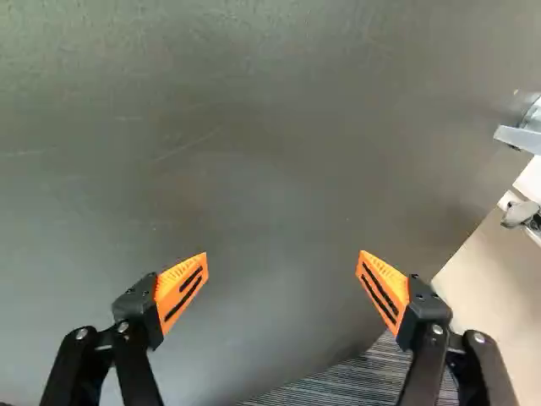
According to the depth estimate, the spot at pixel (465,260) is 100 centimetres from the camera.
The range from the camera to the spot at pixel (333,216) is 25 centimetres.
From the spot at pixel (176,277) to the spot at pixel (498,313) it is 123 centimetres.
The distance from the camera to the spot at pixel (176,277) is 14 centimetres.
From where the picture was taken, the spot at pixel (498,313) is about 80 centimetres away.
